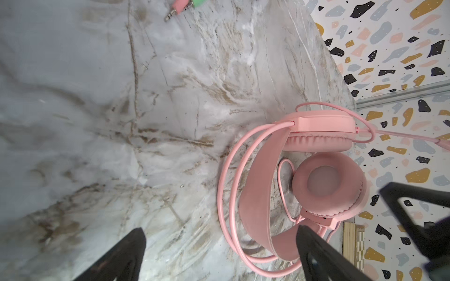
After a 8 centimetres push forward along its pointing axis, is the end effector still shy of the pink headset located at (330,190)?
Yes.
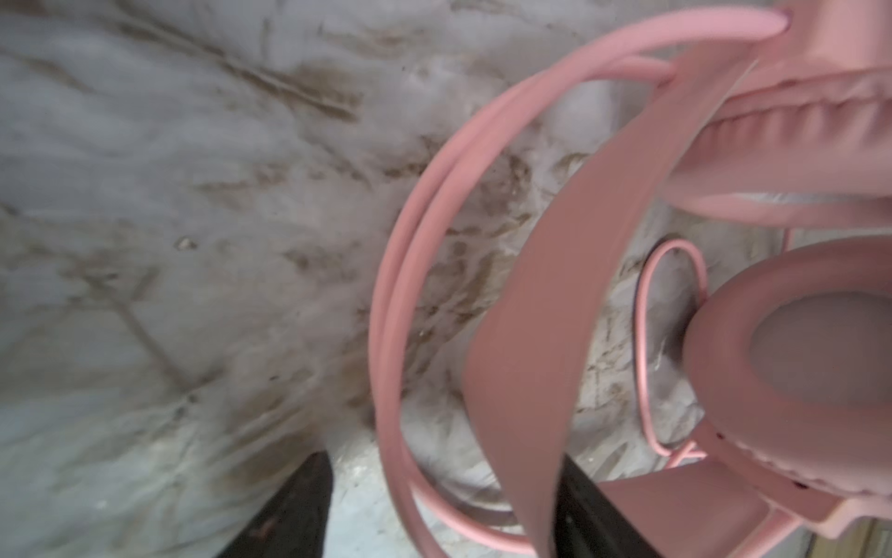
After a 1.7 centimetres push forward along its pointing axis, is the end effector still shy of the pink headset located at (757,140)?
Yes.
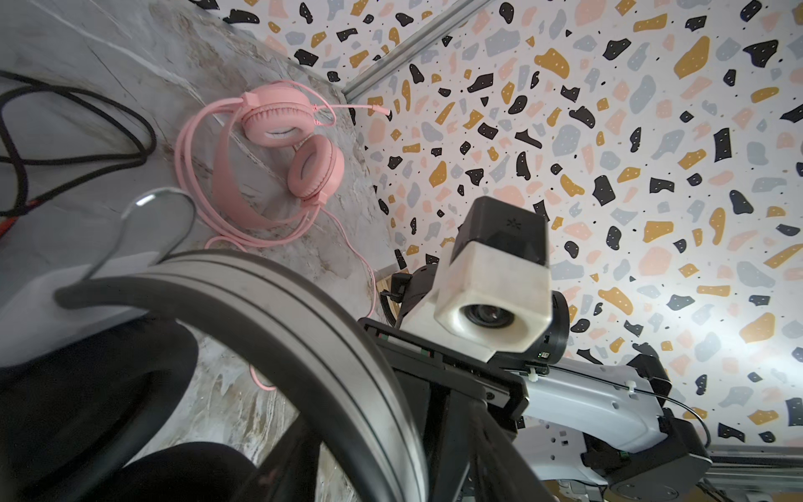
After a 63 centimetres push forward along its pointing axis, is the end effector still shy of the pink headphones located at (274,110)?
No.
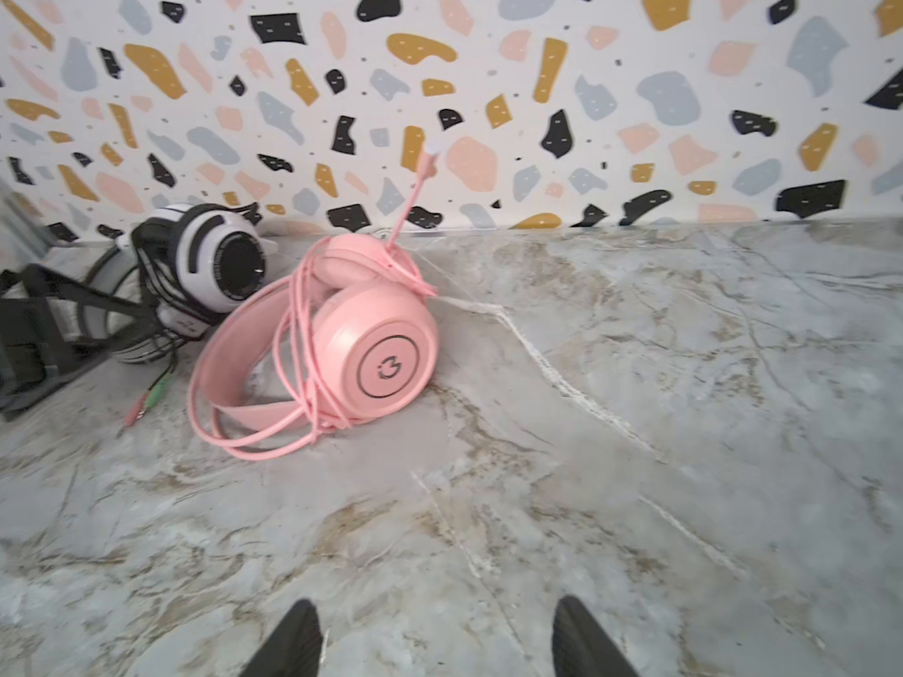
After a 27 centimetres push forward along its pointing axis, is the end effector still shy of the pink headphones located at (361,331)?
No.
